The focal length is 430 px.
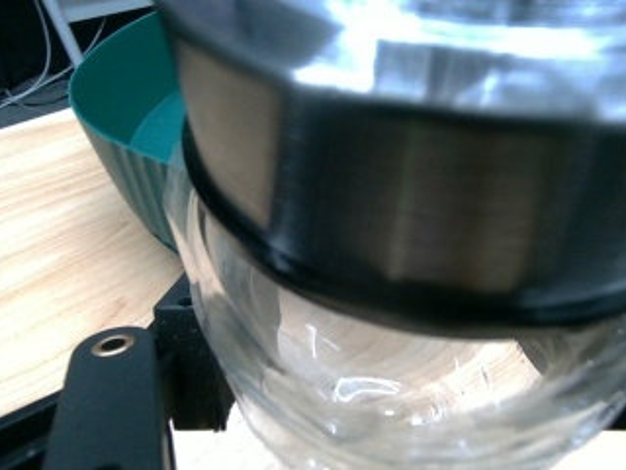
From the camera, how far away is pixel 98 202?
1.024ft

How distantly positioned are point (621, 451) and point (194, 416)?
20.1 centimetres

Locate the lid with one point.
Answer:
(458,177)

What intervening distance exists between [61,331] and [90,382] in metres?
0.210

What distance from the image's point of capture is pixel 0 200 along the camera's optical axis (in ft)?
1.039

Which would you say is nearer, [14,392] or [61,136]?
[14,392]

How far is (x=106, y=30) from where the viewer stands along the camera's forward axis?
184.2cm

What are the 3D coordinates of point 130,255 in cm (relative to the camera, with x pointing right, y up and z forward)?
(-11.5, -1.3, 27.7)

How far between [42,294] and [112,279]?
0.039 m

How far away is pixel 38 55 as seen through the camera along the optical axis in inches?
68.14

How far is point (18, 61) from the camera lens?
1699 mm

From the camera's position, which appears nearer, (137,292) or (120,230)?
(137,292)

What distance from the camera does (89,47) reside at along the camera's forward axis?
167.3 centimetres

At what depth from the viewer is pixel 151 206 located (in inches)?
8.39

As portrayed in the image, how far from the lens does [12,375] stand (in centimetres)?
22.6

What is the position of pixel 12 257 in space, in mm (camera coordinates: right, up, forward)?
(-188, -14, 280)

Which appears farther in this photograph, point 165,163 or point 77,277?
point 77,277

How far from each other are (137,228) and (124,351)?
240 millimetres
